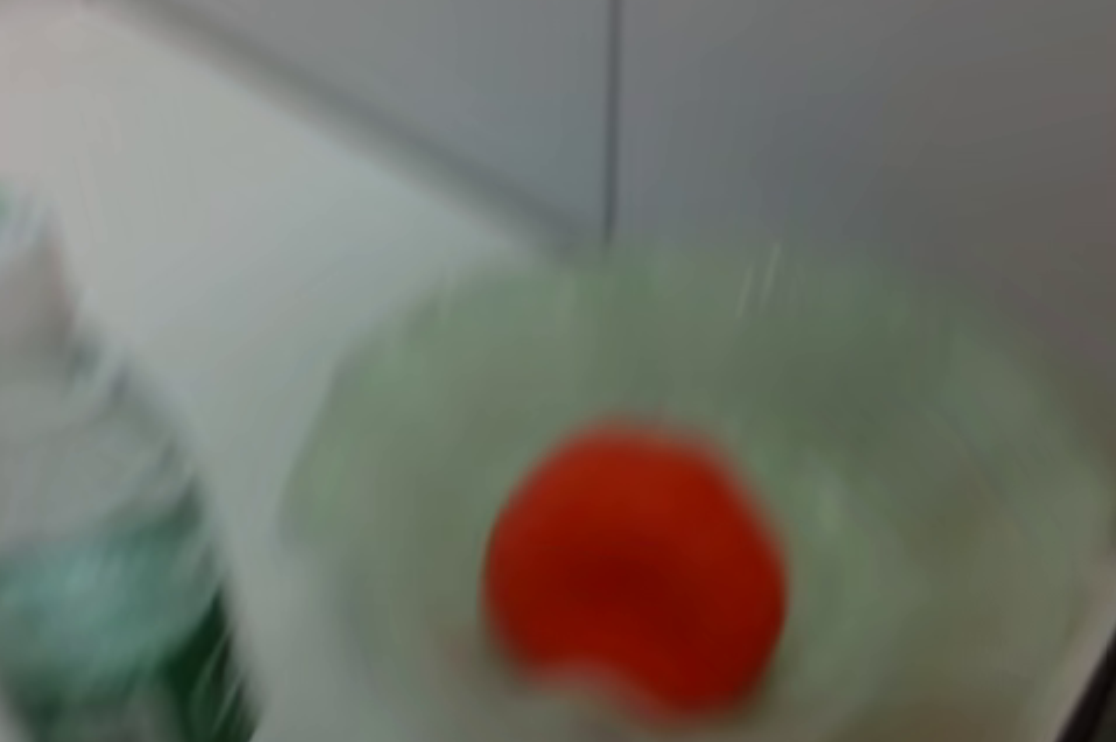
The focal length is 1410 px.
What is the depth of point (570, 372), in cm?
46.2
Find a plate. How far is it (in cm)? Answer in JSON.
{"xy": [930, 435], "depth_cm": 42.1}
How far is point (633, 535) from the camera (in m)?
0.35
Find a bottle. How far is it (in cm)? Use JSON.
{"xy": [78, 621], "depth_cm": 28.7}
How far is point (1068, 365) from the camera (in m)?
0.41
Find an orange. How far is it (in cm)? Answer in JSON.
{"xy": [631, 561], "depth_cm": 35.1}
